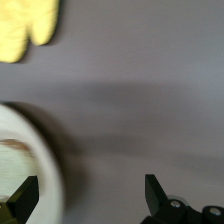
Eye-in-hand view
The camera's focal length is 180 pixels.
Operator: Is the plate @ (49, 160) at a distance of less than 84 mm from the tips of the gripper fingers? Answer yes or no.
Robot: no
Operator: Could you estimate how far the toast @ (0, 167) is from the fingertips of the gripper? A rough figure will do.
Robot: 29 cm
